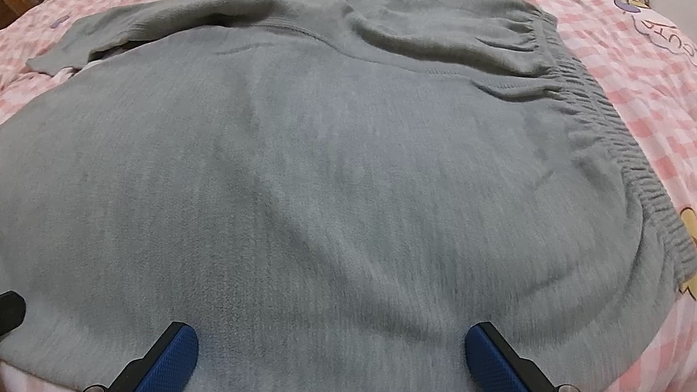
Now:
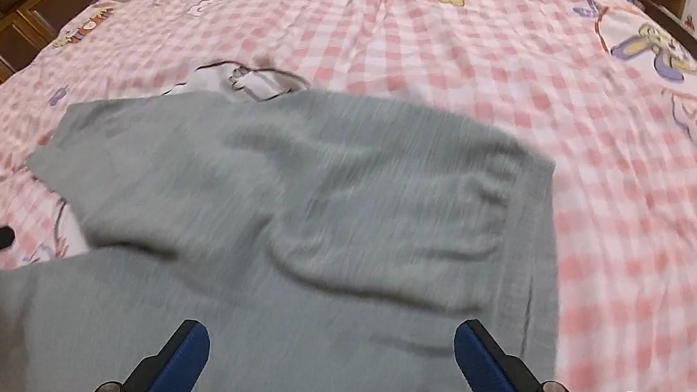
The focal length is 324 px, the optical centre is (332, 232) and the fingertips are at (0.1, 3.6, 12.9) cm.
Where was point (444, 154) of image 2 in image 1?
[473, 7]
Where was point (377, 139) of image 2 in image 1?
out of view
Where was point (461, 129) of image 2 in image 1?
out of view
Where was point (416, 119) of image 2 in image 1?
out of view
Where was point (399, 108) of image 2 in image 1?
out of view
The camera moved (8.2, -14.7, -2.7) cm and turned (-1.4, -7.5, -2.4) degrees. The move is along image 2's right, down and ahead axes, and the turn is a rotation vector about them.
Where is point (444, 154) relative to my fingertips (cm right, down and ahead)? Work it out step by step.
In image 1: (473, 7)
Lens distortion: too large to triangulate
Depth ≈ 22.4 cm
Right of the camera ≈ 8.3 cm
Down from the camera ≈ -5.8 cm
Offset = (right, down, depth) - fingertips = (8.3, -5.8, 22.4) - (0.1, 3.6, 12.9) = (8.2, -9.4, 9.5) cm
Between the fingers? no
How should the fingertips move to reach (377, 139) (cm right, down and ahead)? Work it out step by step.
In image 1: out of view, so can't triangulate
Depth ≈ 23.4 cm
Right of the camera ≈ 3.4 cm
Down from the camera ≈ -7.0 cm
Offset = (right, down, depth) - fingertips = (3.4, -7.0, 23.4) - (0.1, 3.6, 12.9) = (3.3, -10.6, 10.5) cm
Between the fingers? no
